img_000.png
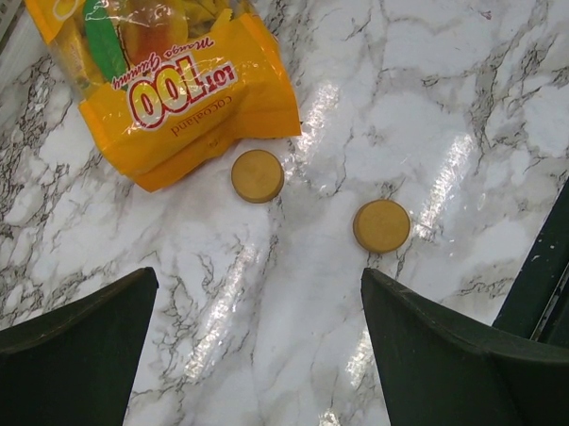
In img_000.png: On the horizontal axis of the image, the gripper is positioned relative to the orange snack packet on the right.
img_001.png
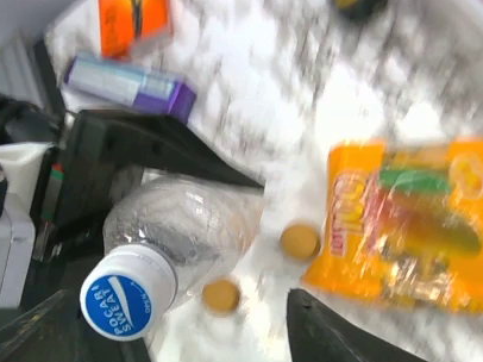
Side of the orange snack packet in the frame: right.
